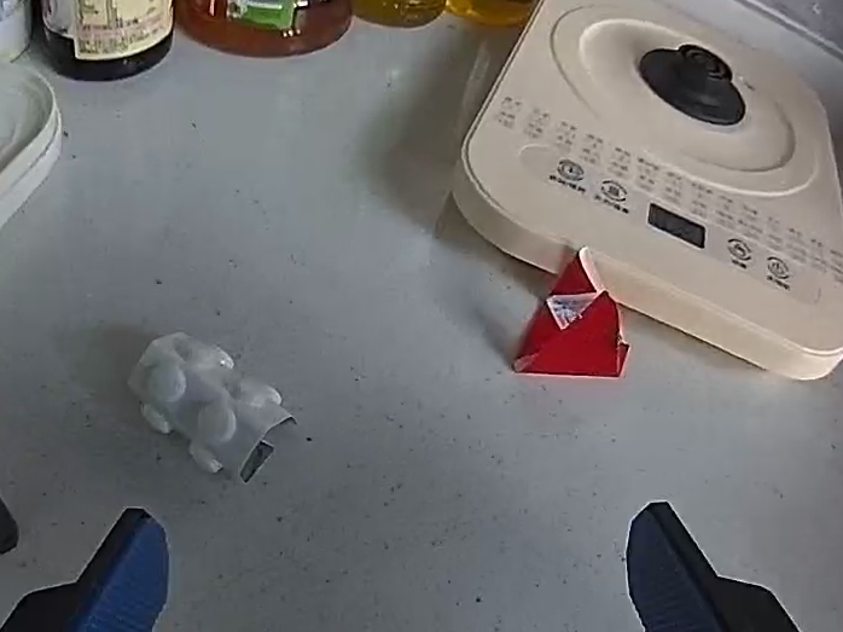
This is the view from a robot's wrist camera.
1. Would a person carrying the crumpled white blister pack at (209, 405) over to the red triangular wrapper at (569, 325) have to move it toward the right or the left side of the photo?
right
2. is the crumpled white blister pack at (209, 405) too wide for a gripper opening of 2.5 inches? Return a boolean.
False
